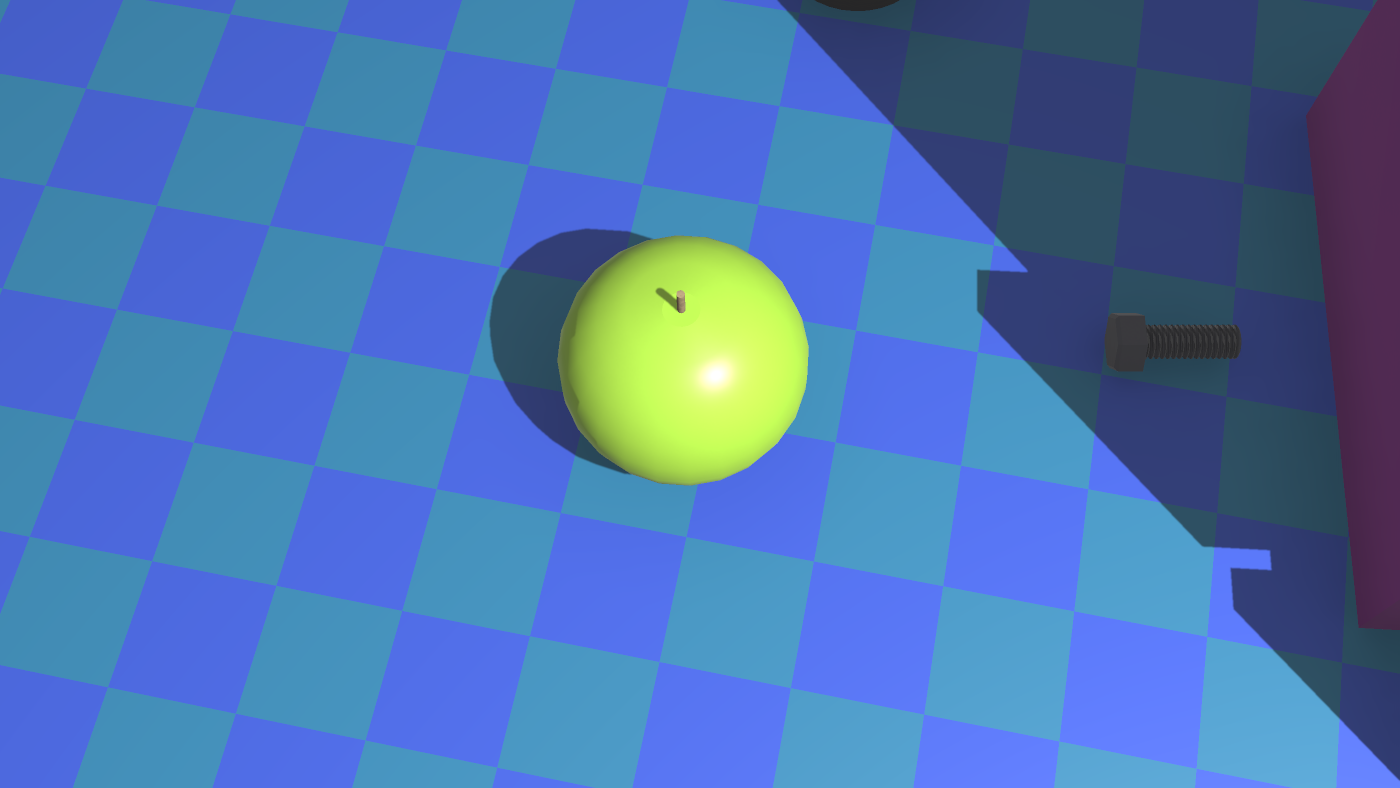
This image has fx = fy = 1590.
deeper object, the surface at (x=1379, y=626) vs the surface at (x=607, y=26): the surface at (x=607, y=26)
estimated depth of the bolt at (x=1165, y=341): 0.533 meters
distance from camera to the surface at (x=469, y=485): 0.530 meters
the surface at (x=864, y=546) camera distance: 0.520 meters
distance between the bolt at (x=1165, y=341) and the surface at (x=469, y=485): 0.237 meters
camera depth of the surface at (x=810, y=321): 0.552 meters
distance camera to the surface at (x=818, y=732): 0.497 meters
